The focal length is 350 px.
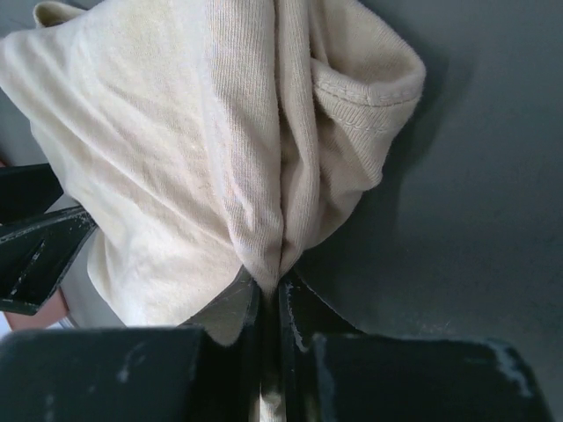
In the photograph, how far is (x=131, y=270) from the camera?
201mm

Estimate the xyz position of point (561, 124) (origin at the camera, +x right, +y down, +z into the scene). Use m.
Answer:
(0.060, -0.019, 0.072)

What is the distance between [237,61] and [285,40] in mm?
14

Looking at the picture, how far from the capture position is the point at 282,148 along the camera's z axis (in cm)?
10.5

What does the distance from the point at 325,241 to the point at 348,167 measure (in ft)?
0.129

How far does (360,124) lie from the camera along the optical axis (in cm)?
9.0

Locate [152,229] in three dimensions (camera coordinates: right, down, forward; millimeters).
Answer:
(-62, 7, 166)

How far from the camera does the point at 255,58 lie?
0.092 metres

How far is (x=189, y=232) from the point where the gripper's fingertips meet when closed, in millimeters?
38

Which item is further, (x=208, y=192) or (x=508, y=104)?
(x=208, y=192)

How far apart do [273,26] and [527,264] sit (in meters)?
0.090

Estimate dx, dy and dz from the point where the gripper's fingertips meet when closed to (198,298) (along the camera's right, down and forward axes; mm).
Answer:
(-35, 19, 12)

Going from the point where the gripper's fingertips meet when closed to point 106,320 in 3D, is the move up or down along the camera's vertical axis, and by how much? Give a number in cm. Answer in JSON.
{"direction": "down", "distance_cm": 11.6}

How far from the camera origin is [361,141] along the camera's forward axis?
9.3 cm

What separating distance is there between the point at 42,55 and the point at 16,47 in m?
0.022

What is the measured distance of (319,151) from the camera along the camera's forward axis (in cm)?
10.2

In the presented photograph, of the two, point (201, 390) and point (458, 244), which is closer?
point (201, 390)

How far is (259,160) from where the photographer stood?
0.100m

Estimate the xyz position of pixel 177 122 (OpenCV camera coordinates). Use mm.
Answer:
(-40, -35, 131)

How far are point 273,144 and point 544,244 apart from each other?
0.242 ft

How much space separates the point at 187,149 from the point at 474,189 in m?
0.099

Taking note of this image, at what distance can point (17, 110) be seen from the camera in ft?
1.236

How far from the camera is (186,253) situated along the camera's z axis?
15.6 centimetres

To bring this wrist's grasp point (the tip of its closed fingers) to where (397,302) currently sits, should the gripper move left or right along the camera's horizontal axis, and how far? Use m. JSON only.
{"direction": "right", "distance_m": 0.043}

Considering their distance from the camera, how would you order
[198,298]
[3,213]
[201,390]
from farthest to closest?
[3,213], [198,298], [201,390]

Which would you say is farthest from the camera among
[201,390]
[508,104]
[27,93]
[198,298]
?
[27,93]

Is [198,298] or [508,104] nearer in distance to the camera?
[508,104]
